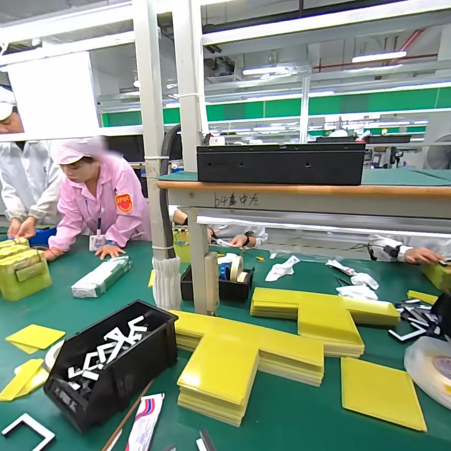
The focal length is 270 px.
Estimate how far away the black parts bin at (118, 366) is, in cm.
61.8
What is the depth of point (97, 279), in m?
1.063
